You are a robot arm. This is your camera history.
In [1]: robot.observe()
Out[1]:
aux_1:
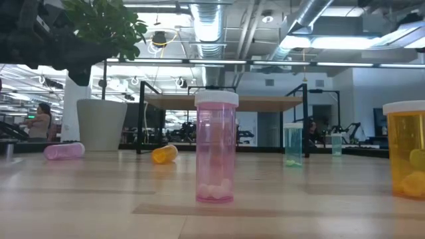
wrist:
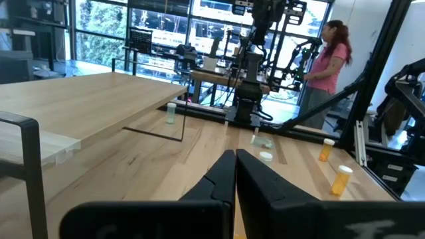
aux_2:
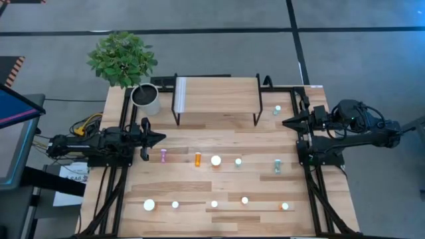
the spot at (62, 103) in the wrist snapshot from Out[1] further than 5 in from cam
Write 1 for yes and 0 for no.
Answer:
1
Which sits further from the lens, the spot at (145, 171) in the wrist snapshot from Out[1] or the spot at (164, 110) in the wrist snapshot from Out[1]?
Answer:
the spot at (164, 110) in the wrist snapshot from Out[1]
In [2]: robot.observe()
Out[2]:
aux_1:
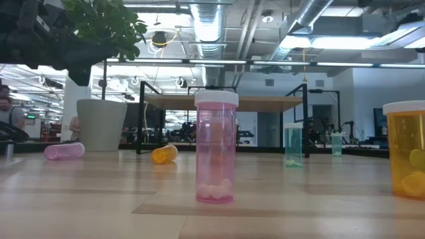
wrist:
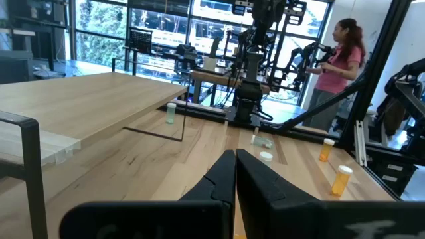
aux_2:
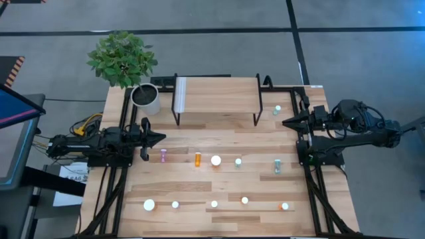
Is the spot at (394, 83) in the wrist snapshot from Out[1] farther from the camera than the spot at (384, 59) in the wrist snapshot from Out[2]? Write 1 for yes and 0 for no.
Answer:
1
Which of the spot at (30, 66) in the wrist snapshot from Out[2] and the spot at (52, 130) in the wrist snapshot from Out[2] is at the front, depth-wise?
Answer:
the spot at (52, 130) in the wrist snapshot from Out[2]
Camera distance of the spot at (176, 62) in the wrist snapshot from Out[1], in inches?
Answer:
around 156.0 in
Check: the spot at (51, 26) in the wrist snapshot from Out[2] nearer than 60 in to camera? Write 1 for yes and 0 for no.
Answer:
0
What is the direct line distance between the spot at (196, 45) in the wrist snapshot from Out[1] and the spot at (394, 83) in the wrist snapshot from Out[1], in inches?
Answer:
around 137.2 in
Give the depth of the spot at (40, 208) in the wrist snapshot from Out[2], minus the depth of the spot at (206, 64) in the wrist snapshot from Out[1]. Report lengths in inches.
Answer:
-84.0 in
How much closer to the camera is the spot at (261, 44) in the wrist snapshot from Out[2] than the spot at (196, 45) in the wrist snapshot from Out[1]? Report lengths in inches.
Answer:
129.1 in
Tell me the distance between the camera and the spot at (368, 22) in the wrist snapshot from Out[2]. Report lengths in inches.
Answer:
around 156.8 in
